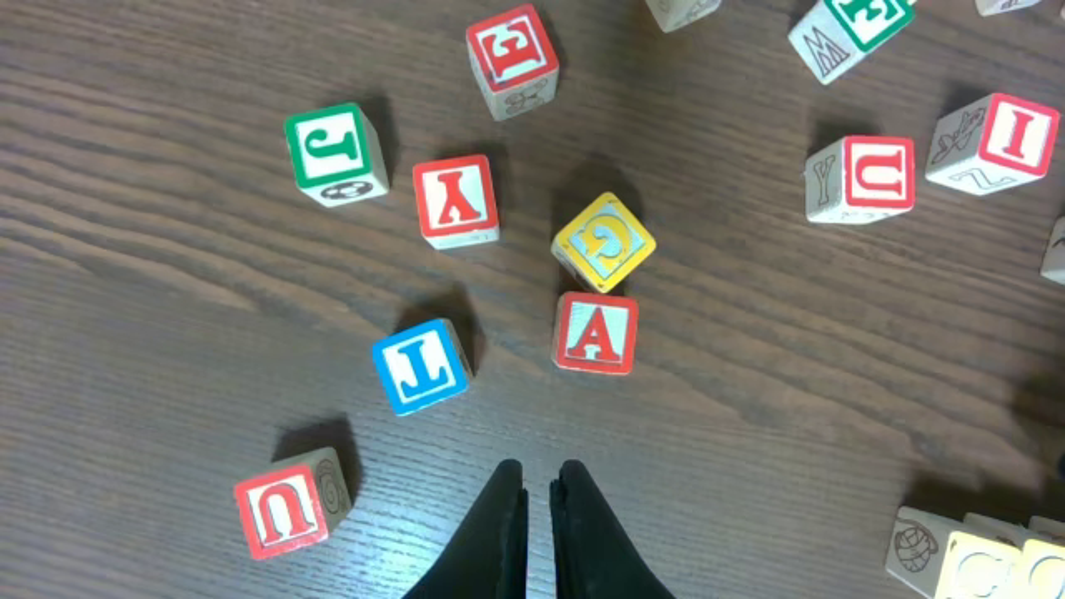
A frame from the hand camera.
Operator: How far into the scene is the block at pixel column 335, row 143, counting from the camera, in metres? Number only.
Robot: 0.213
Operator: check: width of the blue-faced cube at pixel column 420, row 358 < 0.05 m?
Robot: Yes.
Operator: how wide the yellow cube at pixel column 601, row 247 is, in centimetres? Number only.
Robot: 3.2
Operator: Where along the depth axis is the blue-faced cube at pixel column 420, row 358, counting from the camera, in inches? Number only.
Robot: 8.2
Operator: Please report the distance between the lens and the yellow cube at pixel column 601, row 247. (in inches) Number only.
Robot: 8.4
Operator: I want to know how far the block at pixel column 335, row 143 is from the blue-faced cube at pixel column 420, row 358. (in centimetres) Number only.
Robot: 9.1
